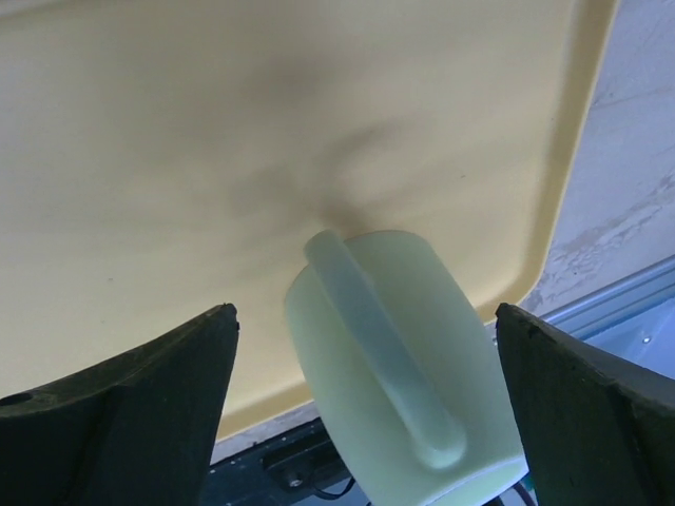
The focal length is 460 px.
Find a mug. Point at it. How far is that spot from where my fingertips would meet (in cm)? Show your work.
Where the fingertips would meet: pixel (364, 340), depth ≈ 14.8 cm
Mug: pixel (397, 353), depth ≈ 14.7 cm
Forward = object depth - fingertip depth = 14.7 - 14.8 = -0.1 cm
Right of the fingertips ≈ 1.0 cm
Down from the fingertips ≈ 0.4 cm
Total distance = sqrt(forward^2 + right^2 + down^2) = sqrt((-0.1)^2 + 1.0^2 + 0.4^2) = 1.1 cm
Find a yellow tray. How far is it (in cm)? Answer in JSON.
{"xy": [152, 134], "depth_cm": 13.3}
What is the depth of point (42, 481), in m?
0.061
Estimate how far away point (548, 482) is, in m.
0.107
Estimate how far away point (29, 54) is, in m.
0.108
